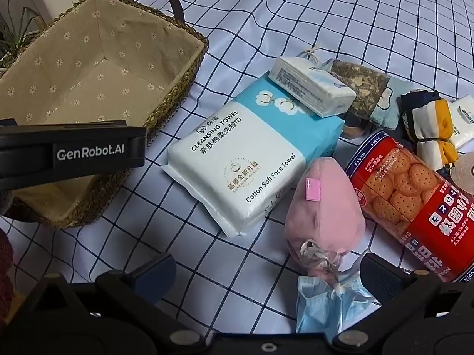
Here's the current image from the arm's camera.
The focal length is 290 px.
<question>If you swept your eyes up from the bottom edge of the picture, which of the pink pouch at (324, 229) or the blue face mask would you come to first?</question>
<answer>The blue face mask.</answer>
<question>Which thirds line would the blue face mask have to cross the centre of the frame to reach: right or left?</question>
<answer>Left.</answer>
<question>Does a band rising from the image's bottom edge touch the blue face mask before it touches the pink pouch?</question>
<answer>Yes.</answer>
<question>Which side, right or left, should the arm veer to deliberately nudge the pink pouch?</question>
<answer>Right.</answer>
